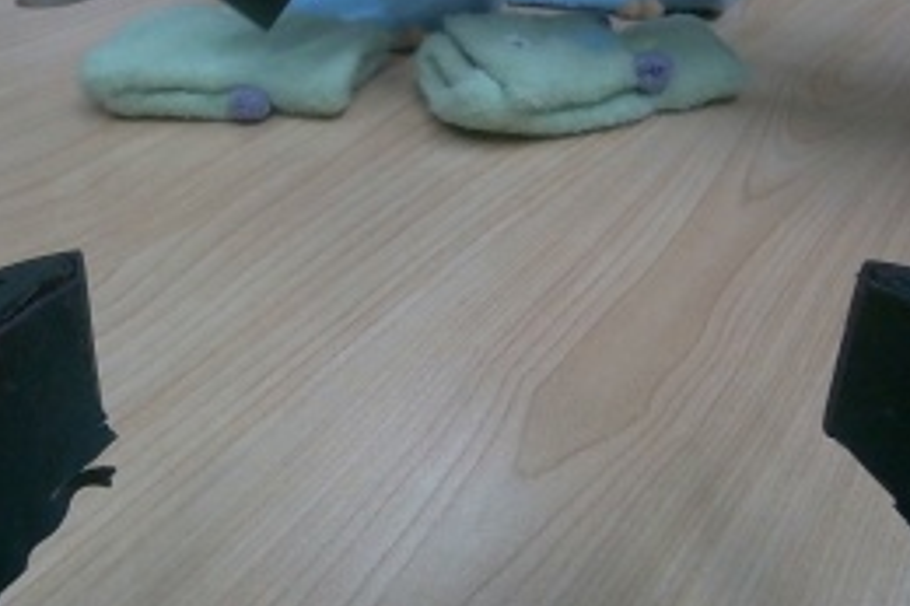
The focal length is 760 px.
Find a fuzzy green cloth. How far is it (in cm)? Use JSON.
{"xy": [523, 75], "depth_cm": 25.7}
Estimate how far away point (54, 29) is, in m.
0.388
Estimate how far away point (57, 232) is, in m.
0.236
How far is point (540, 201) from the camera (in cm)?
23.8
